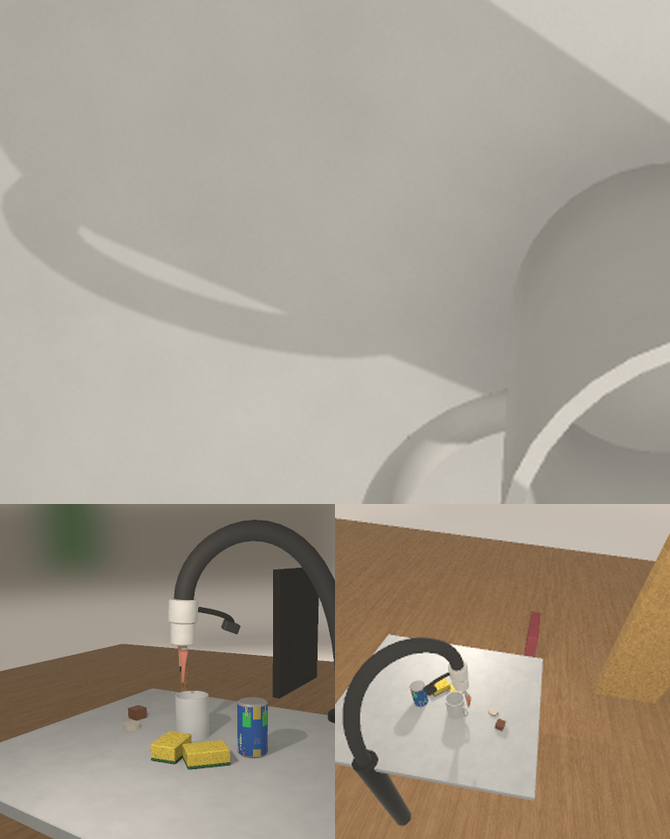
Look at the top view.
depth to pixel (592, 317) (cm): 17.8
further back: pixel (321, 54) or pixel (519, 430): pixel (321, 54)
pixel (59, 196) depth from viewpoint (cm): 27.8
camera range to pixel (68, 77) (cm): 26.8
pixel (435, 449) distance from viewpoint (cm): 24.2
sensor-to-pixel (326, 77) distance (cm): 25.6
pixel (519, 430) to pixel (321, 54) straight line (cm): 11.7
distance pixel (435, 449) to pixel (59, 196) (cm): 11.6
